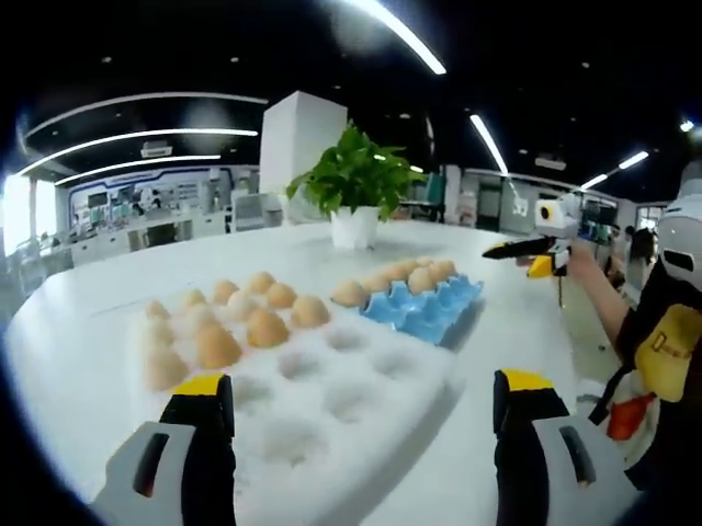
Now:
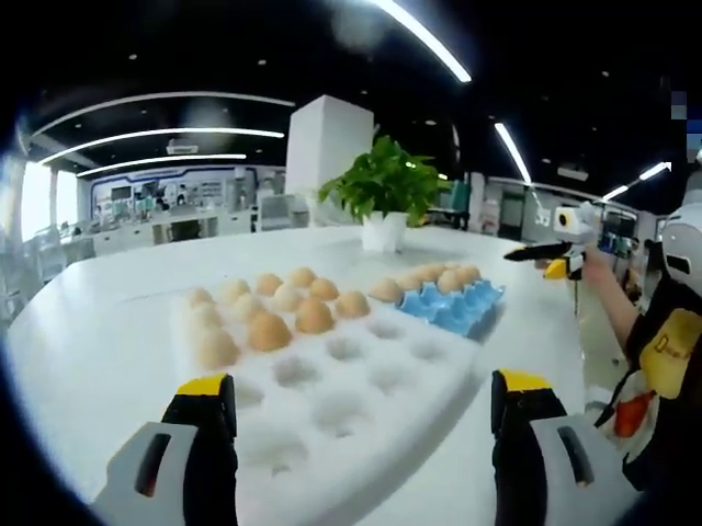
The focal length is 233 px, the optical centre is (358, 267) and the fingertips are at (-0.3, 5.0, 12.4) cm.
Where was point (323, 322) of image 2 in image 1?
[275, 334]
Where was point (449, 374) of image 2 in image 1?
[418, 388]
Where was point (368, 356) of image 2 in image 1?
[323, 372]
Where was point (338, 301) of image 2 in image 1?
[293, 310]
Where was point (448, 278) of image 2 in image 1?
[419, 276]
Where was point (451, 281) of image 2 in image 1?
[423, 278]
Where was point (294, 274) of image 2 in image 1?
[252, 279]
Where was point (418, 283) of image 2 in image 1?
[386, 283]
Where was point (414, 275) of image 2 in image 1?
[381, 274]
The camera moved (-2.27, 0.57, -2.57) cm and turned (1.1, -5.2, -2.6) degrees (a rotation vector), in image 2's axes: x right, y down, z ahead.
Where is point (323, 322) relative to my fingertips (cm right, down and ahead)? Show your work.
In image 1: (275, 334)
Lens distortion: too large to triangulate
Depth ≈ 21.9 cm
Right of the camera ≈ -3.5 cm
Down from the camera ≈ 5.3 cm
Offset = (right, down, depth) - fingertips = (-3.5, 5.3, 21.9) - (-0.3, 5.0, 12.4) = (-3.2, 0.3, 9.5) cm
Would the fingertips close on that exact spot? no
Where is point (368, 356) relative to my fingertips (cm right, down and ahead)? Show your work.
In image 1: (323, 372)
Lens distortion: too large to triangulate
Depth ≈ 18.8 cm
Right of the camera ≈ 0.8 cm
Down from the camera ≈ 7.6 cm
Offset = (right, down, depth) - fingertips = (0.8, 7.6, 18.8) - (-0.3, 5.0, 12.4) = (1.1, 2.6, 6.4) cm
Would the fingertips close on that exact spot? no
